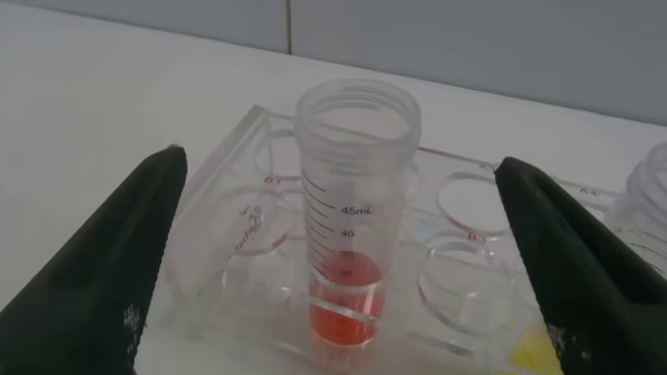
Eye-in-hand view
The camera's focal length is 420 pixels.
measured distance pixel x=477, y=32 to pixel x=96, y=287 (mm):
311
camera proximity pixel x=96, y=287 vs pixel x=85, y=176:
pixel x=96, y=287
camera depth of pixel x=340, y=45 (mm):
353
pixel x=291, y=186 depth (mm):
257
